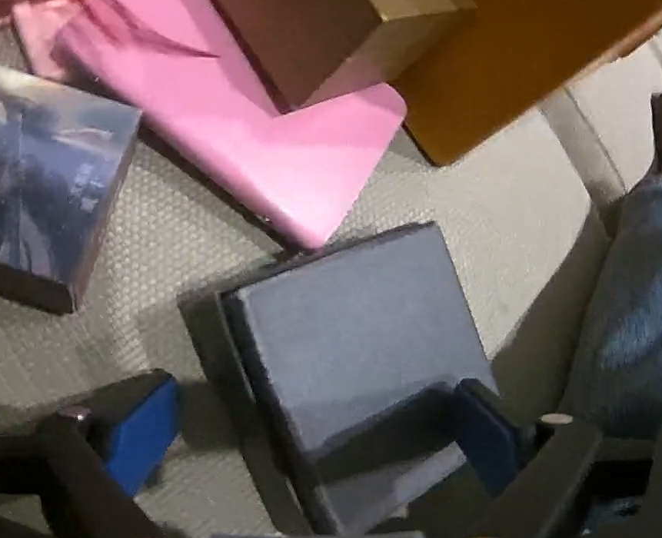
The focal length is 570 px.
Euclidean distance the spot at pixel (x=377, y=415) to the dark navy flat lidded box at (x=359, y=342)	1.9 centimeters
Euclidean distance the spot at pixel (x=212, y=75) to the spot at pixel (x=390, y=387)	11.0 centimeters
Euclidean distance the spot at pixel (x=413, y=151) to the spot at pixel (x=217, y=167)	8.8 centimeters
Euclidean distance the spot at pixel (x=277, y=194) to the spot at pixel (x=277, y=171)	0.8 centimeters
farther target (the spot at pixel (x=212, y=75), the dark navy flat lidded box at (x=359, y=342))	the spot at pixel (x=212, y=75)
